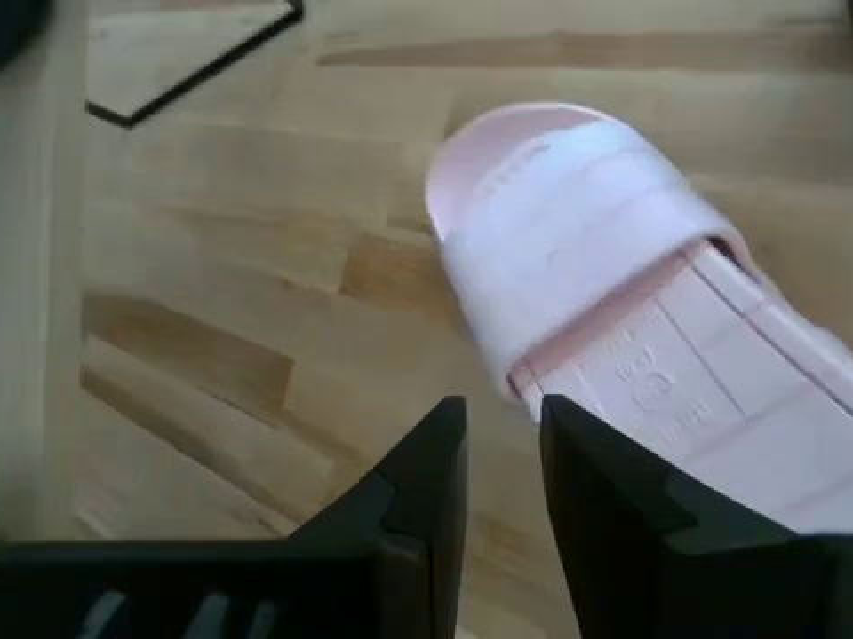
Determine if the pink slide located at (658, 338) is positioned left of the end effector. no
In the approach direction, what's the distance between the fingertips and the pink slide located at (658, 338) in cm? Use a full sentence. The gripper's remaining advance to be level with the pink slide located at (658, 338) is 7.8 cm.
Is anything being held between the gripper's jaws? No, the space between the jaws is empty.
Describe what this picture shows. A pale pink slide sandal lies on a light wooden surface, with the dark jaws of a gripper in front of it at the bottom of the view.
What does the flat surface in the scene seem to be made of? It seems to be made of wood, in light and darker brown strips.
